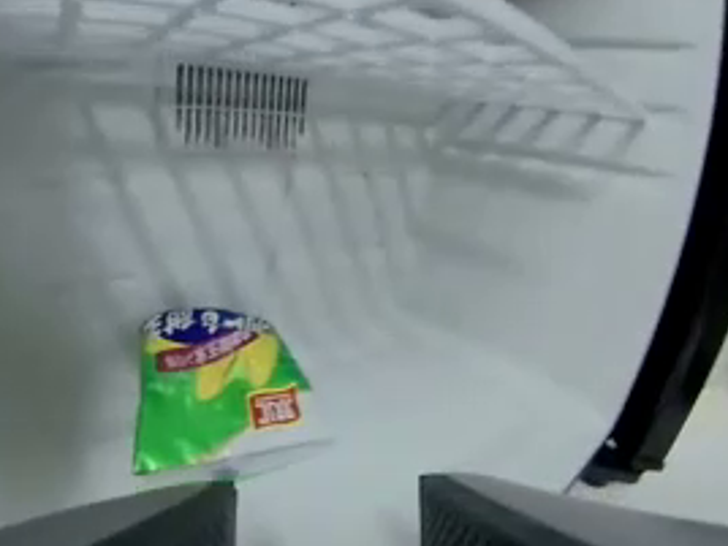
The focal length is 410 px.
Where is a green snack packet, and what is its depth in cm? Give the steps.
Position in the image: (218, 389)
Edge pixels: (139, 391), (308, 391)
Size in the image = 308 - 139 = 169 px
True size: about 8.5 cm
Depth = focal length * true size / size in the image = 410 * 8.5 / 169 = 20.6 cm
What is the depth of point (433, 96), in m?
0.297
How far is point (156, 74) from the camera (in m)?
0.184
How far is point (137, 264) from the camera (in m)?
0.205
